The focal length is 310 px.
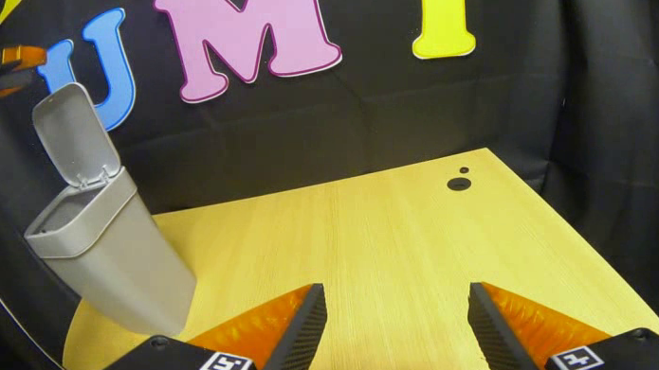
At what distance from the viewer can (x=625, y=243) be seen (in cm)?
45.1

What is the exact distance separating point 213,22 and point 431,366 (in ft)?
2.333

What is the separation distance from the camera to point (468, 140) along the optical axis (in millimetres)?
684

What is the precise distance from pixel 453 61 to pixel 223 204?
26.99 inches

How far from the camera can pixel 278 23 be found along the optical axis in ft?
1.597

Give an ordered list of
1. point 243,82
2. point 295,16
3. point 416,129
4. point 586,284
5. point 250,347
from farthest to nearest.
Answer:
point 416,129
point 243,82
point 295,16
point 586,284
point 250,347

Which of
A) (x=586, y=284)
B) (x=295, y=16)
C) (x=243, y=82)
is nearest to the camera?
(x=586, y=284)

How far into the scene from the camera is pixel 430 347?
0.312m

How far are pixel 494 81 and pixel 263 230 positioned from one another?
2.093 ft

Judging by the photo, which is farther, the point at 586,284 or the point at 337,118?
the point at 337,118

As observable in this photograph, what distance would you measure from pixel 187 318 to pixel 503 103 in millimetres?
844

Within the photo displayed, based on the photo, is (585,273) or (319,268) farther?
(319,268)

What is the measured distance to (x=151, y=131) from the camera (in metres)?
0.624

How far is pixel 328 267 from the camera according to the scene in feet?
1.630

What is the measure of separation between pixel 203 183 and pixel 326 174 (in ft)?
1.046

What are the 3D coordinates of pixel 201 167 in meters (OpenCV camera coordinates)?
(-0.318, -0.042, 0.701)

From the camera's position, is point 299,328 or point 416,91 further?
point 416,91

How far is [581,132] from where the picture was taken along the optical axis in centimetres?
52.5

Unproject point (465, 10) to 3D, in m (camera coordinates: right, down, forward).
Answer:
(0.259, -0.400, 0.470)

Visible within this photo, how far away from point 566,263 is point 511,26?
1.827 feet

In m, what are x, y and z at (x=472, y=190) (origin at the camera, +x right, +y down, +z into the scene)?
(0.294, 0.017, 0.576)

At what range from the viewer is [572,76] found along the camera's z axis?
49.7cm

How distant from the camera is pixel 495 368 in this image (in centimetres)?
8.6
